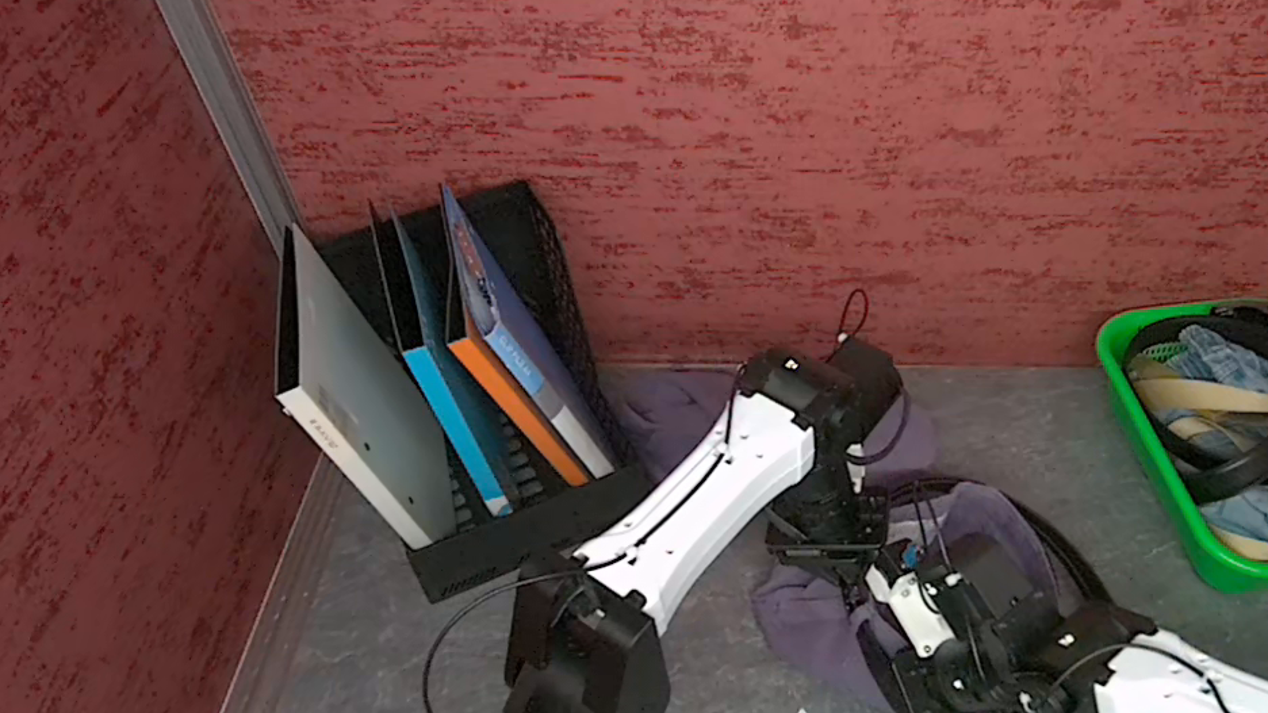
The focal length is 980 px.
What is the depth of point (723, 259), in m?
1.132
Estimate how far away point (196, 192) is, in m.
0.945
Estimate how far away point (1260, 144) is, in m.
1.022
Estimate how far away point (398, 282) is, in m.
0.872
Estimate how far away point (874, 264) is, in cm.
114.2
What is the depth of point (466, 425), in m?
0.892
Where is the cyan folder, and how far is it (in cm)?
(422, 336), 83.1 cm
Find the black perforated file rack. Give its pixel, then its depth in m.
(505, 413), 0.914 m
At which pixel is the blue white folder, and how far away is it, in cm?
(533, 333), 112.7 cm
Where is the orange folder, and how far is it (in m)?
(500, 394), 0.894 m
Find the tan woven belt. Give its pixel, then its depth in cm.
(1160, 380), 114.3 cm
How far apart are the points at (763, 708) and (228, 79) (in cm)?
79.6
